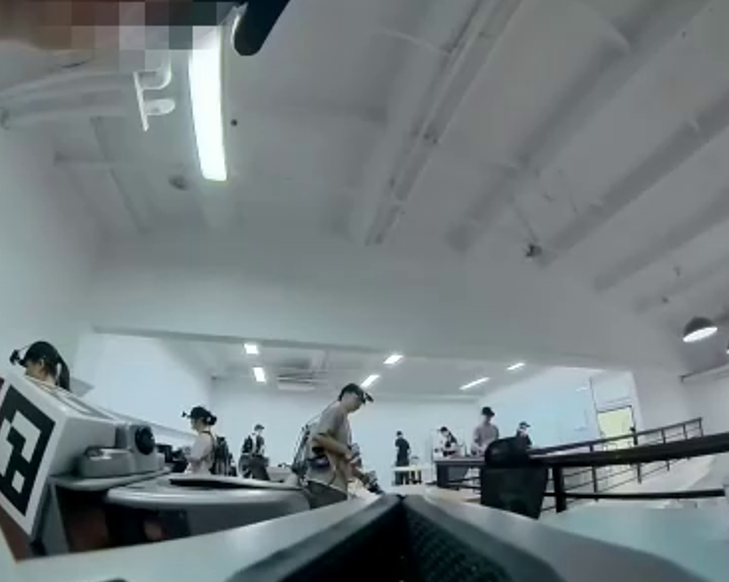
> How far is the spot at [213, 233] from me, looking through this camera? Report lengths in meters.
3.117 meters
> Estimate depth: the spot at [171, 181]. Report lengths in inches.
80.1 inches
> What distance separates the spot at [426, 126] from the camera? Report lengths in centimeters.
208.8 centimeters
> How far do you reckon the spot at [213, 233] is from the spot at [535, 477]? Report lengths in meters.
3.531 meters
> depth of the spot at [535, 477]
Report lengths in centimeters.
121.3 centimeters
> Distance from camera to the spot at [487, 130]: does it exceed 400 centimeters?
no
